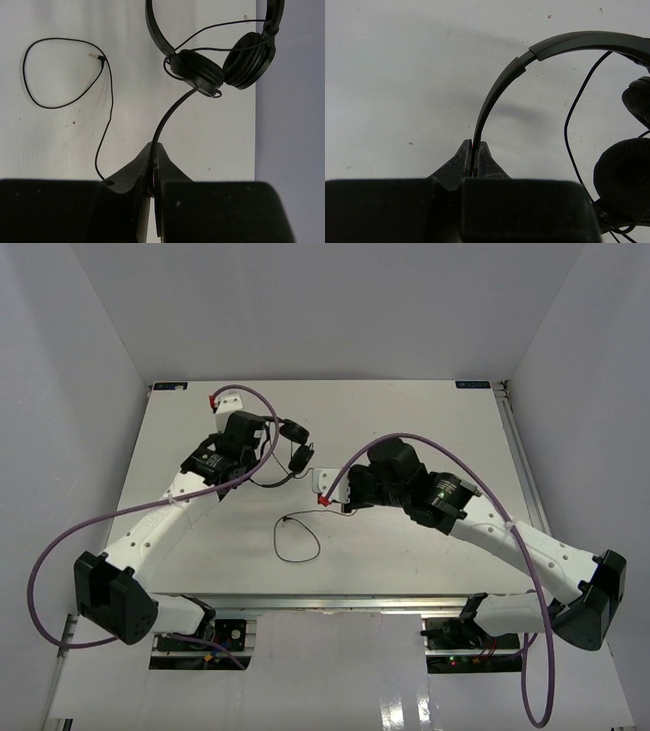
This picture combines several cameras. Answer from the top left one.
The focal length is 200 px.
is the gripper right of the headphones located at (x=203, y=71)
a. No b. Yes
a. No
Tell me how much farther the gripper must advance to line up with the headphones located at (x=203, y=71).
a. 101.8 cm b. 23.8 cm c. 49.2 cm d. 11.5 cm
d. 11.5 cm
